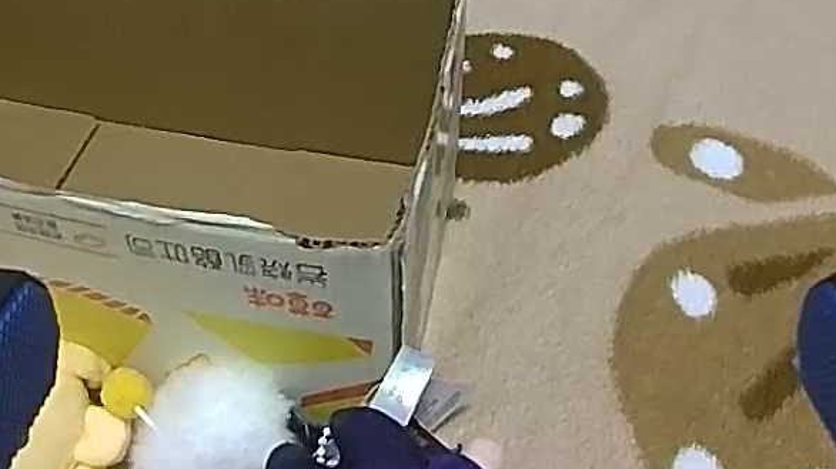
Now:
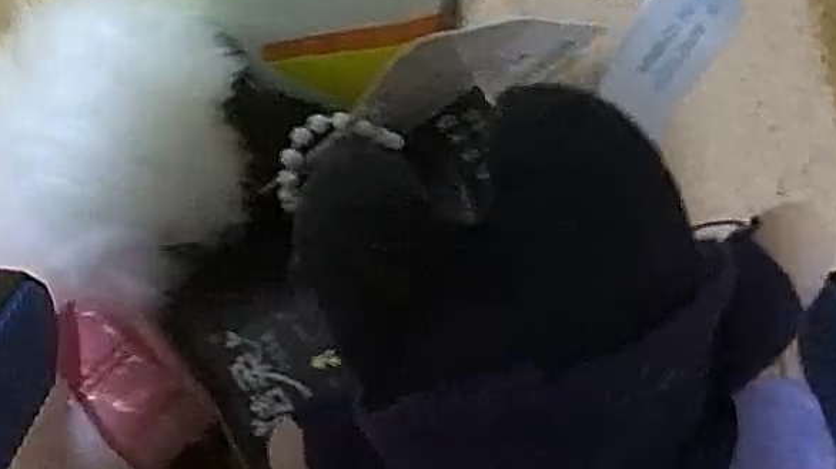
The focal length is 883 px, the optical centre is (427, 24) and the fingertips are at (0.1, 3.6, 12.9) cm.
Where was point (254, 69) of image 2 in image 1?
[296, 405]
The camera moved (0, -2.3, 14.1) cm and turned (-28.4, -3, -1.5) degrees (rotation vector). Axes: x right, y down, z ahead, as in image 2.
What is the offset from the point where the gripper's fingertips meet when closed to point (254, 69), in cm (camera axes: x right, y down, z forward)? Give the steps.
In image 1: (296, 405)
Lens distortion: too large to triangulate
Depth by eye ≈ 14.7 cm
Right of the camera = (x - centre x) · depth / focal length = (254 - 427) · 14.7 / 883 = -2.9 cm
Down from the camera = (y - centre y) · depth / focal length = (69 - 24) · 14.7 / 883 = 0.7 cm
Offset = (right, down, depth) - fingertips = (-2.9, 0.7, 14.7) - (0.1, 3.6, 12.9) = (-3.0, -2.9, 1.8) cm
Between the fingers? no
